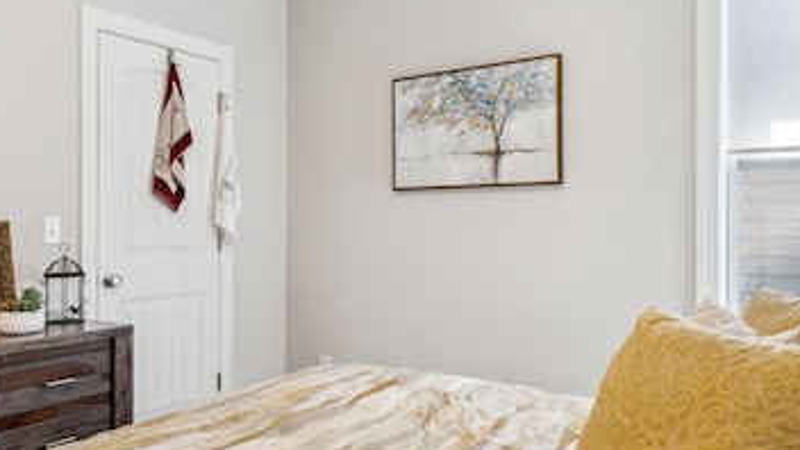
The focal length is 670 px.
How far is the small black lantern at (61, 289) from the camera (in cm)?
294.9
